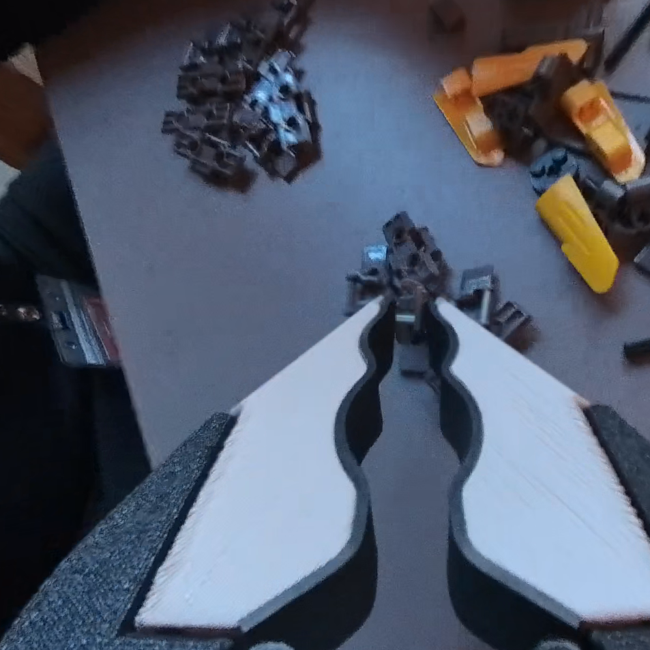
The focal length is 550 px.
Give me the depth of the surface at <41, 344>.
36.0cm.
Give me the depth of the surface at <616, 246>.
16.0cm.
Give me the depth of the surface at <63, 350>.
36.7cm.
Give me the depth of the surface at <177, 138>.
25.9cm.
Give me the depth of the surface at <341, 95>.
23.2cm.
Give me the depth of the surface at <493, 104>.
18.1cm.
